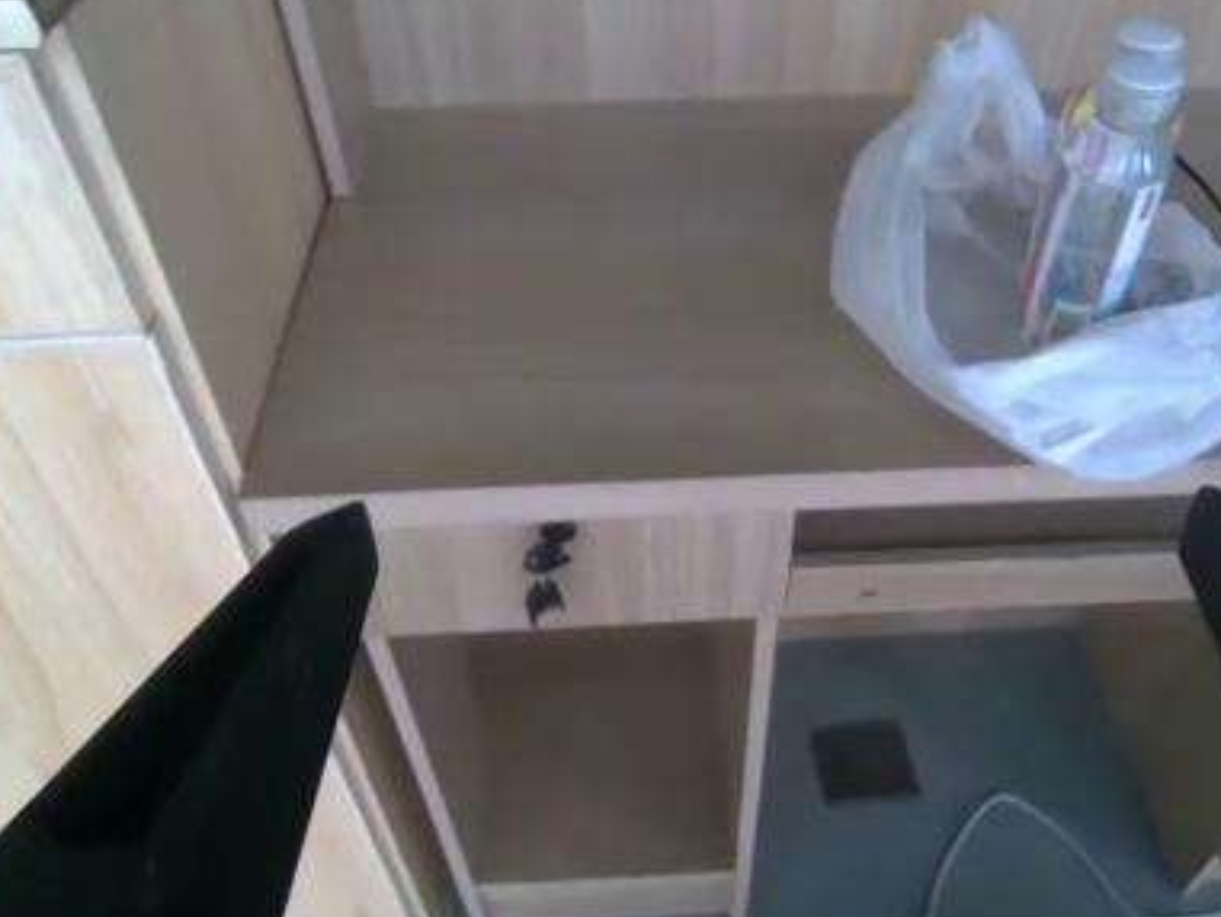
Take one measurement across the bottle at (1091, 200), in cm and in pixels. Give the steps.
True size: about 5.6 cm
Endpoints: (1050, 187), (1151, 219)
Size in the image = sqrt((1151 - 1050)^2 + (219 - 187)^2) = 106 px
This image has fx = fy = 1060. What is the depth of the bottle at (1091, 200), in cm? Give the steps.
Distance = focal length * true size / size in the image = 1060 * 5.6 / 106 = 56.0 cm
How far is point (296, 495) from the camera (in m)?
0.590
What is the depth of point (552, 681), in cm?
114.8
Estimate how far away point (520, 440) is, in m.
0.623
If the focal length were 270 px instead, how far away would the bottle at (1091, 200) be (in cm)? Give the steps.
Distance = focal length * true size / size in the image = 270 * 5.6 / 106 = 14.3 cm
